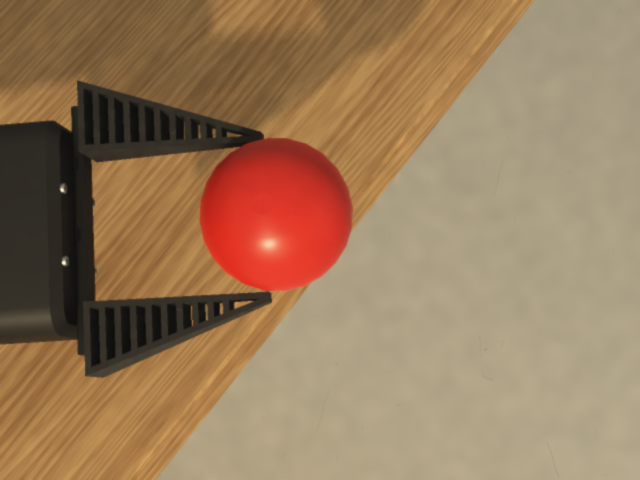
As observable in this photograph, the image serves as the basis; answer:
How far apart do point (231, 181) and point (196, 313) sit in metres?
0.066

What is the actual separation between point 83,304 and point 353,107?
26.2 centimetres

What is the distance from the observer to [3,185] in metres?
0.615

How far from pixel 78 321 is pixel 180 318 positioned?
0.050m

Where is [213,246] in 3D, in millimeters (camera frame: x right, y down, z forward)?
(-48, 3, 604)

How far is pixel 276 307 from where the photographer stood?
76.4 centimetres

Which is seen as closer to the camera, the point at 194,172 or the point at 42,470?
the point at 42,470

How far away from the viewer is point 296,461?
150.2 centimetres

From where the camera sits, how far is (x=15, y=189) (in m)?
0.614

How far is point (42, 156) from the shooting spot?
614mm

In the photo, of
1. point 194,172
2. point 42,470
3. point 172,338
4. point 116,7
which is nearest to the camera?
point 172,338

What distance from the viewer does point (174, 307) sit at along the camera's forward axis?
0.631 meters

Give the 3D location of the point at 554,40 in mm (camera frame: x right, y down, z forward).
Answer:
(307, -261, 1749)

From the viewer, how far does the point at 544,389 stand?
59.87 inches

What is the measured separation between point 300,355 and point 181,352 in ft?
2.695

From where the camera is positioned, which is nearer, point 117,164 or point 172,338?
point 172,338

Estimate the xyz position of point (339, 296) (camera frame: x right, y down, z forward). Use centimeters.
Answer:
(2.3, 6.8, 159.6)

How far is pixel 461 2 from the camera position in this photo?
848mm

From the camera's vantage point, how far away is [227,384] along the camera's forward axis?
76.1cm

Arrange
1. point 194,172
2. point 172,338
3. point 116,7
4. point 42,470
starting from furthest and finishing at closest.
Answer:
1. point 116,7
2. point 194,172
3. point 42,470
4. point 172,338

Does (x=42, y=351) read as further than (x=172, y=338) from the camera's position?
Yes

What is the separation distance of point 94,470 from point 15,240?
6.47 inches

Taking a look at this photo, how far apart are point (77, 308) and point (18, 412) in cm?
13.8
